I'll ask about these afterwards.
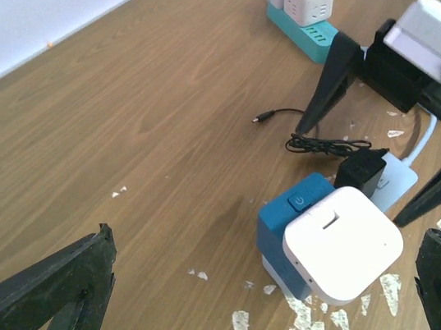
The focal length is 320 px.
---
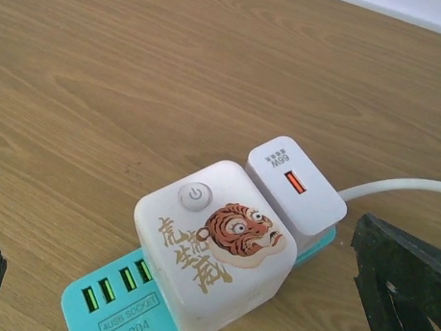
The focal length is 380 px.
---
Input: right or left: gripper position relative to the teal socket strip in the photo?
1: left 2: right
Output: 2
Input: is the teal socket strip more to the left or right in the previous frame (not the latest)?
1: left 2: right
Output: 2
